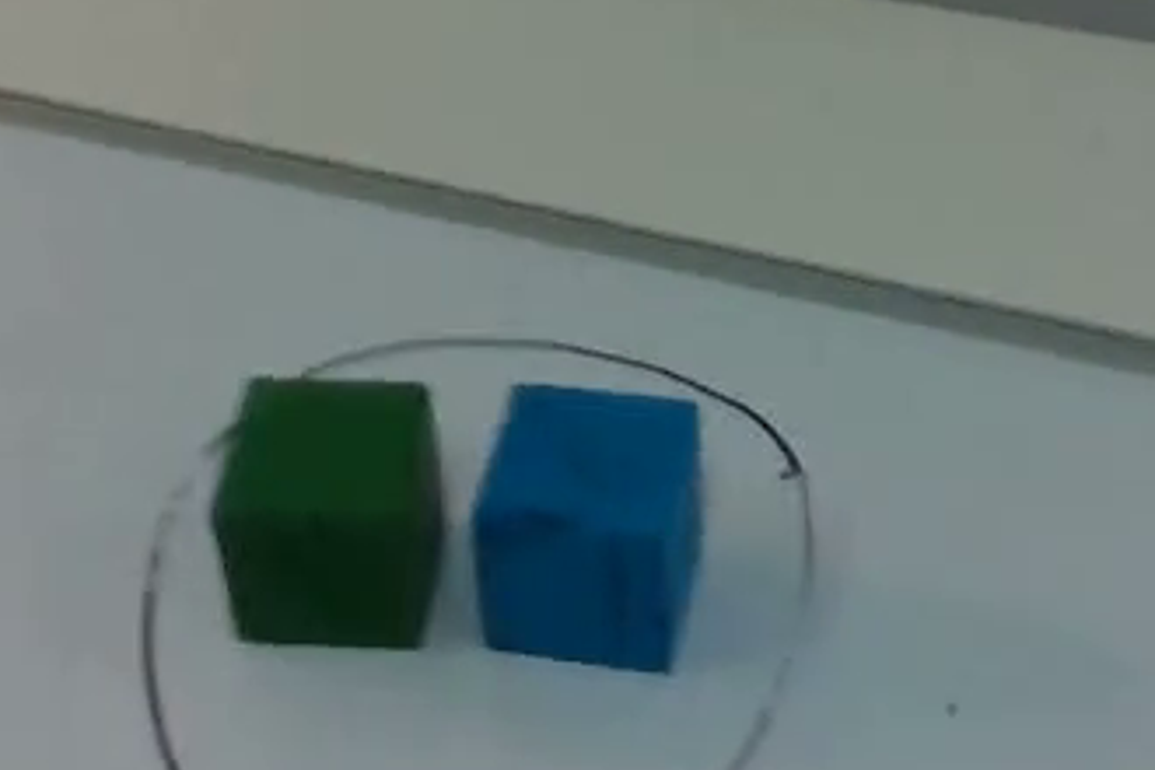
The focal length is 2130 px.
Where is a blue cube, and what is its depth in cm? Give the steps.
Pixel: (589, 505)
Opposite edges: (572, 660), (601, 392)
Size in the image = sqrt((601 - 572)**2 + (660 - 392)**2) = 270 px
Physical size ~ 6.8 cm
Distance = focal length * physical size / size in the image = 2130 * 6.8 / 270 = 53.6 cm
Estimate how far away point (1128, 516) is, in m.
0.571
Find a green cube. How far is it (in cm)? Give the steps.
Pixel: (323, 505)
Opposite edges: (327, 383), (327, 642)
Size in the image = 642 - 383 = 259 px
Physical size ~ 6.5 cm
Distance = focal length * physical size / size in the image = 2130 * 6.5 / 259 = 53.5 cm
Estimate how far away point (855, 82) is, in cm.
74.2
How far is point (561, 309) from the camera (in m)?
0.645
